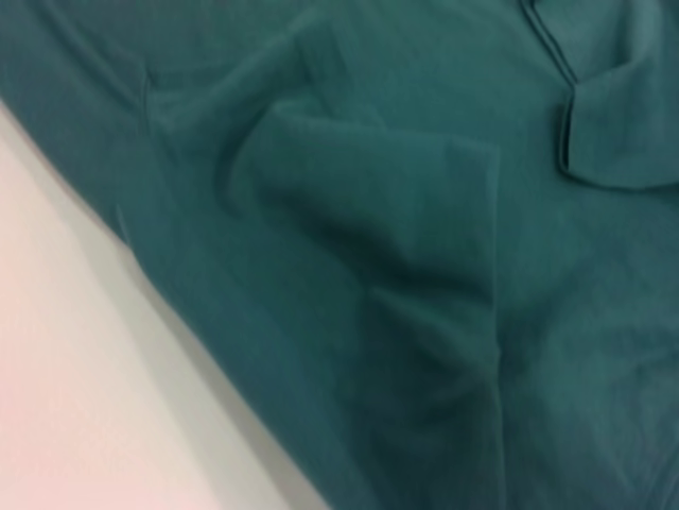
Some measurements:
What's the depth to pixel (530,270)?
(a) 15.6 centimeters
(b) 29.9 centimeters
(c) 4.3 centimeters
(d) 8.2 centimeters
b
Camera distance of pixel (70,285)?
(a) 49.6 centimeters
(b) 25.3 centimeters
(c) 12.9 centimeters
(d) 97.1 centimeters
b
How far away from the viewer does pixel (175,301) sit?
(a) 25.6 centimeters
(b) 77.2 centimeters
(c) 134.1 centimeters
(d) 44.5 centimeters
a
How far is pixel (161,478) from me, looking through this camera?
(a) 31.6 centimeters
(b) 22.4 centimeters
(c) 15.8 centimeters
b
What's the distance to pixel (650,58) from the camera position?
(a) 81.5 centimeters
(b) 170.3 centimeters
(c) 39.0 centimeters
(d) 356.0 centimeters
c
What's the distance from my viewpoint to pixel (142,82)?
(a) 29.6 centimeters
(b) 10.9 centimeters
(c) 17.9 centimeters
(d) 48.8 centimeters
a
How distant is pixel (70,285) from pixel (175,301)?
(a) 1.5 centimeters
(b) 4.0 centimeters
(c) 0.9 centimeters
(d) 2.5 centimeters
b
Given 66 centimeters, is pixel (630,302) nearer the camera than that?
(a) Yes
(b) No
a
